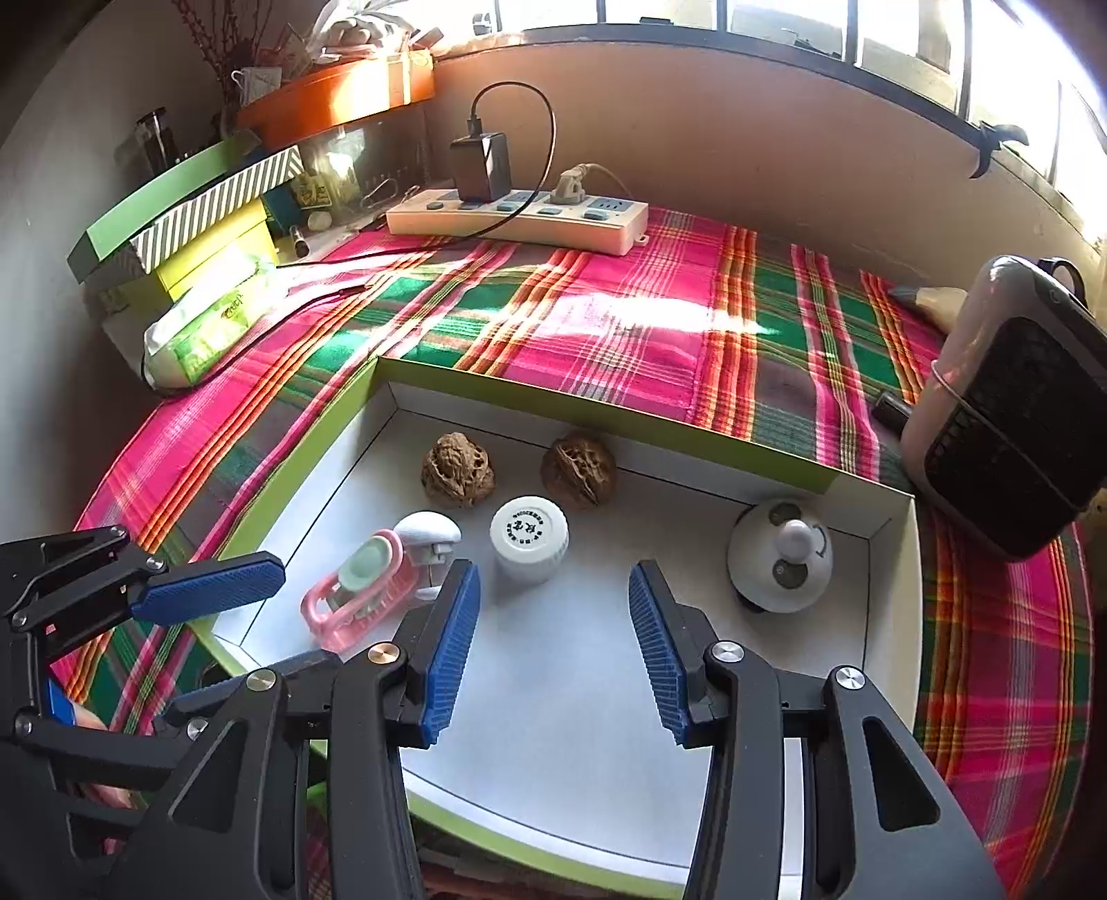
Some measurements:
**Is the white bottle narrow enough for gripper fingers that max out at 1 cm?
(A) Yes
(B) No**
(B)

**camera frame: the location of the white bottle located at (528, 536) relative to the white round gadget located at (780, 557), as left/right, up/down, forward/back distances?
(A) 9 cm left; 1 cm up; 1 cm forward
(B) 9 cm right; 1 cm up; 1 cm forward**
(A)

